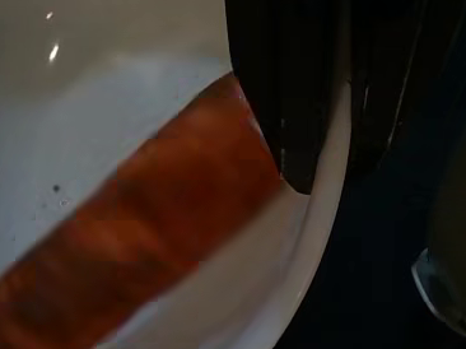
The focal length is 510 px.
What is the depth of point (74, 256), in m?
0.120
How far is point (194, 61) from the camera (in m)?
0.145
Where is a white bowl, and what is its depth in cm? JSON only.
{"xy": [64, 99], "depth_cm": 16.3}
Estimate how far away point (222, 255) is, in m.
0.126
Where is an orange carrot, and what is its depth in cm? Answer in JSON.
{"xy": [113, 266], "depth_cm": 12.0}
